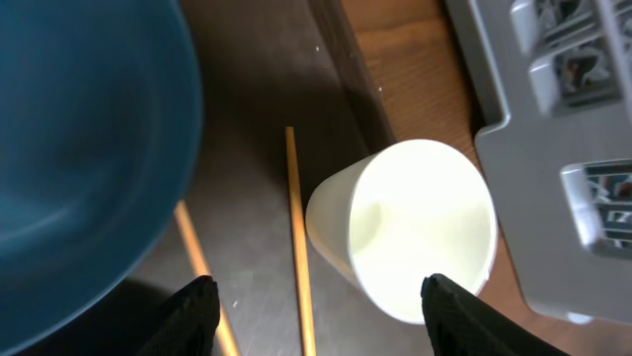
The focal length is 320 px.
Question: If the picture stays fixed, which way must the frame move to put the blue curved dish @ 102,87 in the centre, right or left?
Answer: Left.

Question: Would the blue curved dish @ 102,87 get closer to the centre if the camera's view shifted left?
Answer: Yes.

